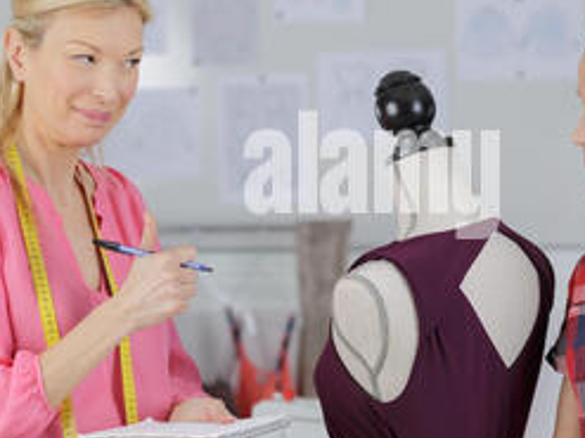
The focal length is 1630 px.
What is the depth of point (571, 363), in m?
1.980
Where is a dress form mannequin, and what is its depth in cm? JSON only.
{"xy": [389, 292], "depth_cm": 190.3}
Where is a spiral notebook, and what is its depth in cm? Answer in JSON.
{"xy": [181, 434], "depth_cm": 200.0}
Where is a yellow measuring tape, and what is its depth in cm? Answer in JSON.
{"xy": [53, 339], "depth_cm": 199.5}
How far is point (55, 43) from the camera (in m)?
1.936
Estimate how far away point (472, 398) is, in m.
1.934
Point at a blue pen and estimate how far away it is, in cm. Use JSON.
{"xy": [148, 254], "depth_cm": 198.4}
